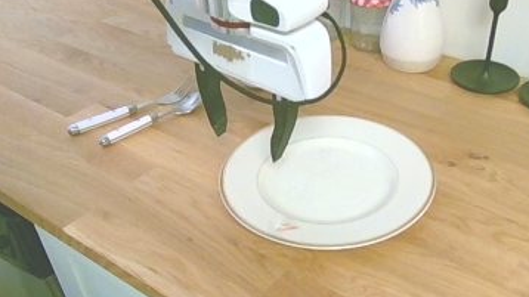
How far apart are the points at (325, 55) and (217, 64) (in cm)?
12.7
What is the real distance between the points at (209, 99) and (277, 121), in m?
0.100
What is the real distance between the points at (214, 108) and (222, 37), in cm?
10.1
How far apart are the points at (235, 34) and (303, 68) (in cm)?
9.0
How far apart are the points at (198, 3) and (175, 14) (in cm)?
7.3
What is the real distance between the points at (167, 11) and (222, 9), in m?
0.111
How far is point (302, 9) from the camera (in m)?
0.518
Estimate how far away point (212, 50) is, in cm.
60.8
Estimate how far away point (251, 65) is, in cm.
58.4
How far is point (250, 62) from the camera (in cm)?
58.3
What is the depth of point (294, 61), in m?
0.545
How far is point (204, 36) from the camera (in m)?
0.603
